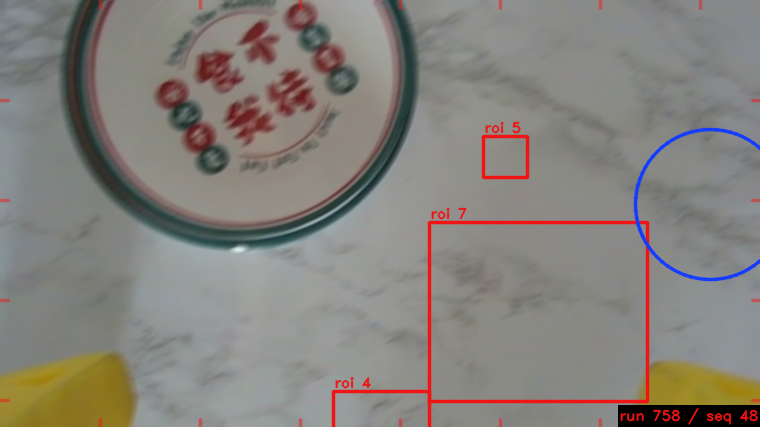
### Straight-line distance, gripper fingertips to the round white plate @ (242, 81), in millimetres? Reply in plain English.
Straight-line range from the fingertips to the round white plate @ (242, 81): 234 millimetres.

